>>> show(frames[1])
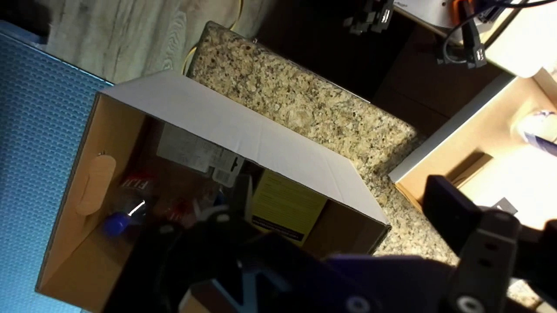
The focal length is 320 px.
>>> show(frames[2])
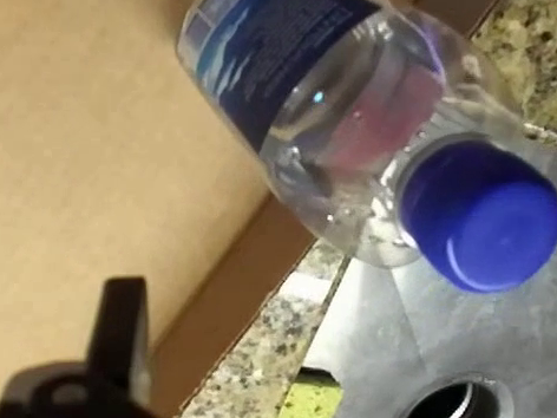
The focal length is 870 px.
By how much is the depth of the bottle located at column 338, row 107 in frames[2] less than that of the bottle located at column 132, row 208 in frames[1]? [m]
0.301 m

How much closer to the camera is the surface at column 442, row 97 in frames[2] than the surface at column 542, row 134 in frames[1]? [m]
0.368 m

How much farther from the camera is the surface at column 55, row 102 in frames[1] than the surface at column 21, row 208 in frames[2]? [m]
1.067 m

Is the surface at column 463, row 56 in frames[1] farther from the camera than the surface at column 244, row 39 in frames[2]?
yes

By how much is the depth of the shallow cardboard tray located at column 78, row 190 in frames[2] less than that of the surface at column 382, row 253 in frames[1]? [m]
0.367 m

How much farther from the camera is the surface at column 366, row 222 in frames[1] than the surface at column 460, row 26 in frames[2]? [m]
0.116 m

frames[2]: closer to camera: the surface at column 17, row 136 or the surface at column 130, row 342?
the surface at column 130, row 342

